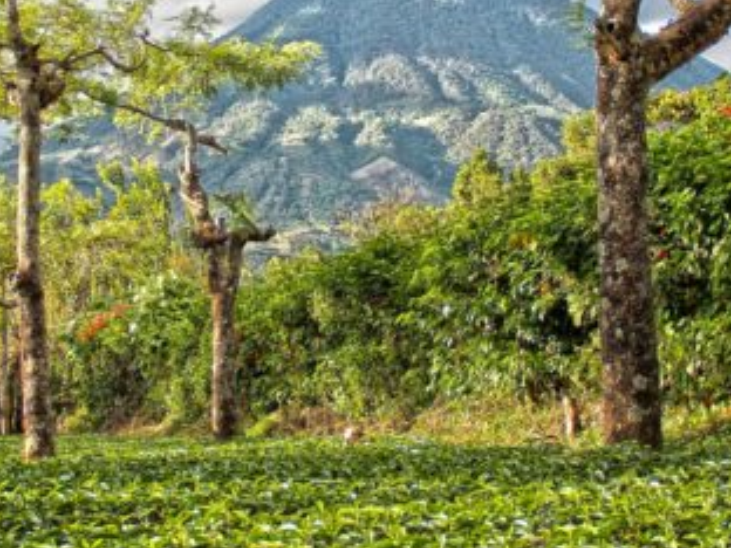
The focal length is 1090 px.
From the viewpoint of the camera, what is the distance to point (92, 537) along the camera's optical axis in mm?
4893

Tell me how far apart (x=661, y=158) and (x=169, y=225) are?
29.9 meters

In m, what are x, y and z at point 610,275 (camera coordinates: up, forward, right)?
(0.00, 9.47, 2.13)

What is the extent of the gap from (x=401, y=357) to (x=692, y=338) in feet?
21.9

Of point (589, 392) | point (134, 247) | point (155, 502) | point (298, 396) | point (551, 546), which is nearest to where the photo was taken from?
point (551, 546)

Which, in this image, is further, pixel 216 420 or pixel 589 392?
pixel 216 420

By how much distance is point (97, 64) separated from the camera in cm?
1518

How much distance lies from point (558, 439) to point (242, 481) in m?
6.69

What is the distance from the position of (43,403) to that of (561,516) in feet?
30.9

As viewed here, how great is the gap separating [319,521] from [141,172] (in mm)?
33556

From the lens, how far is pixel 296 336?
2078 centimetres

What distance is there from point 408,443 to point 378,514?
702cm

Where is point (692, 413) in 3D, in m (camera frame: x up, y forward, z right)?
(-1.50, 11.83, 3.52)

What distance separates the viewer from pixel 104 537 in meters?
4.89

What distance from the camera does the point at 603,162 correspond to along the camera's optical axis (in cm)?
956

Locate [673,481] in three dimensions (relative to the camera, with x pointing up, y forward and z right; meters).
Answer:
(-1.24, 6.61, 1.85)

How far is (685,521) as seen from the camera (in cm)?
497

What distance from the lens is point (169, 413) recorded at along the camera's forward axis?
84.5 feet

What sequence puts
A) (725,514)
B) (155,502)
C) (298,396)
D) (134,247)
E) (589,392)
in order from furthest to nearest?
(134,247) > (298,396) > (589,392) > (155,502) > (725,514)

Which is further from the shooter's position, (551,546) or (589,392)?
(589,392)

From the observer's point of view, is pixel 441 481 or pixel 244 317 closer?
pixel 441 481

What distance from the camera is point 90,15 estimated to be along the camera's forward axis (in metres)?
14.6

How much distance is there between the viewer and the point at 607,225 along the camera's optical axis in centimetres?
948
